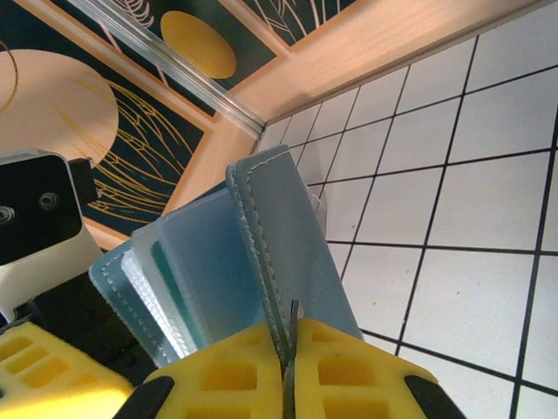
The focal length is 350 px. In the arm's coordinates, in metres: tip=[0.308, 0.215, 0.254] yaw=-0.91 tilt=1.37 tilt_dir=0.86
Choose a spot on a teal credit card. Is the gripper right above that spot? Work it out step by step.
Teal credit card: pixel (173, 284)
Spot straight below the gripper: below the picture
Offset right in the picture ≈ -0.033 m
Offset up in the picture ≈ 0.026 m
Picture right, in the arm's axes = (cos(yaw), sin(yaw)) = (cos(-0.91), sin(-0.91)) = (0.614, -0.790)
Picture up, in the arm's axes = (-sin(yaw), cos(yaw)) = (0.790, 0.614)
Move = offset right × picture right + offset up × picture up = -0.033 × (0.614, -0.790) + 0.026 × (0.790, 0.614) = (0.000, 0.042) m
New position = tip + move = (0.308, 0.215) + (0.000, 0.042) = (0.308, 0.257) m
Length of the move = √(0.000² + 0.042²) = 0.042 m
Lined up (within 0.02 m)? 0.042 ≥ 0.02, so no
